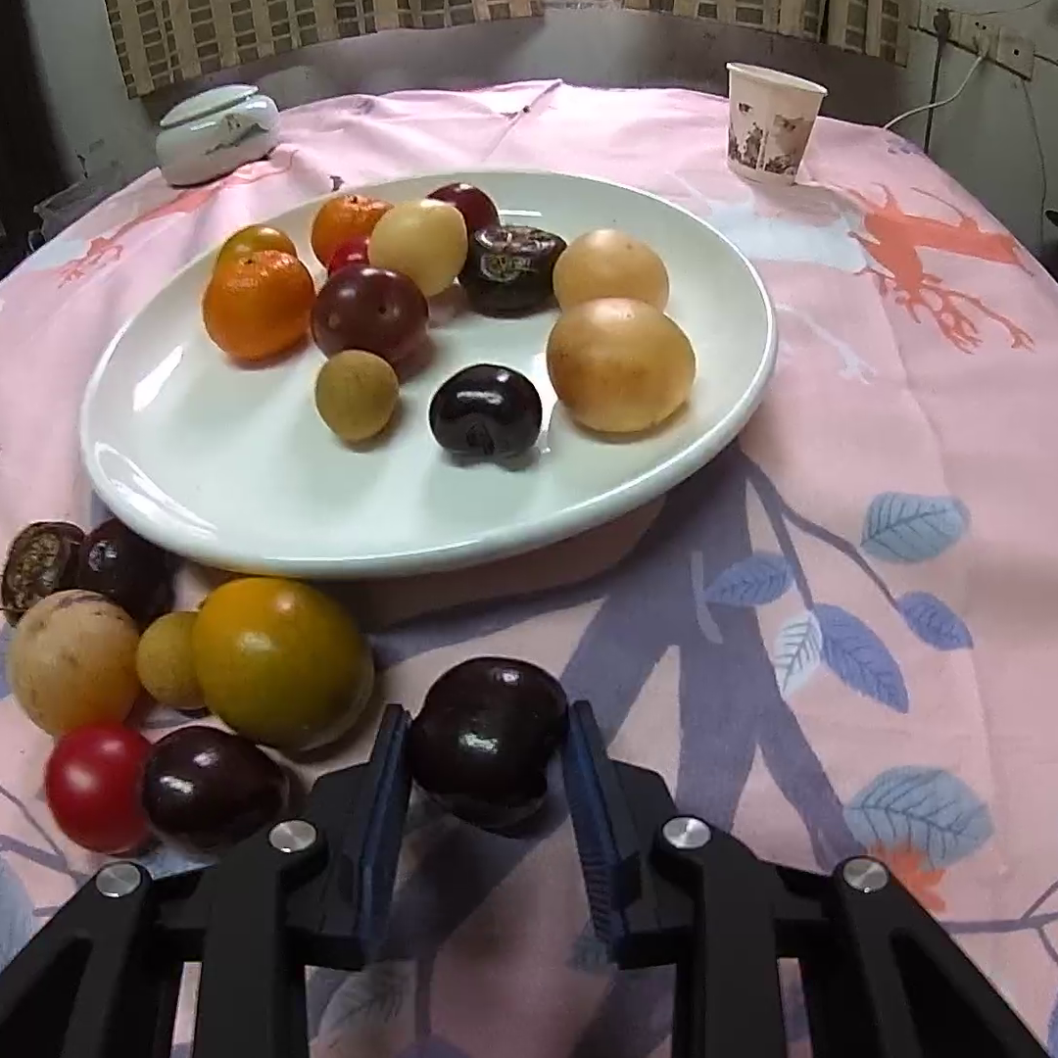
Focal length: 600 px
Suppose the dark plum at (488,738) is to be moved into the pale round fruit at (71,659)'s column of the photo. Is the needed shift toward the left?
yes

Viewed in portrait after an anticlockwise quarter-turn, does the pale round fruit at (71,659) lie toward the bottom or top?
bottom

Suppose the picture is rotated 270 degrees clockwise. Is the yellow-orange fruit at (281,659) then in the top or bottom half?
bottom

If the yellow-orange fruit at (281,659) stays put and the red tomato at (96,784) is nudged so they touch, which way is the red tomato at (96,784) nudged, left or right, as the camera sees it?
right

